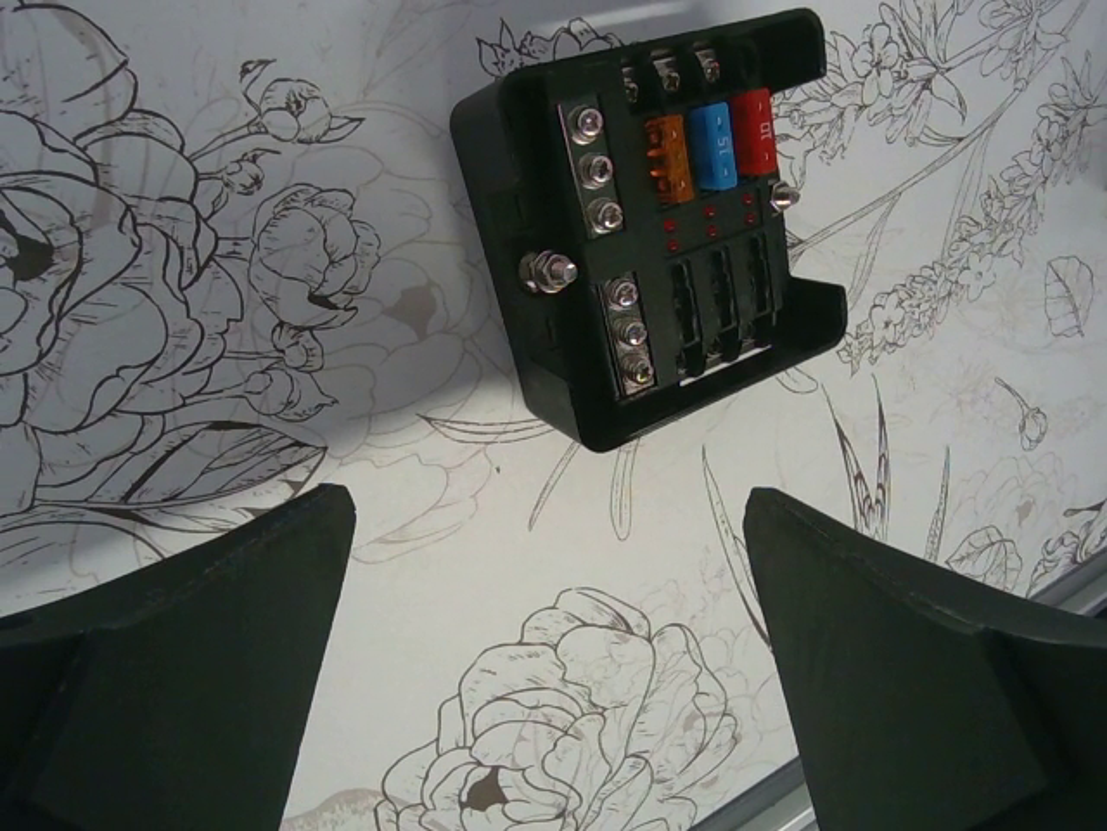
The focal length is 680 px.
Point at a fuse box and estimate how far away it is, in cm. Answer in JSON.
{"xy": [649, 227], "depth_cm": 16.3}
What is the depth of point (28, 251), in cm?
13.1
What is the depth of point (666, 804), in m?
0.256
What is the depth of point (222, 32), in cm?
13.6
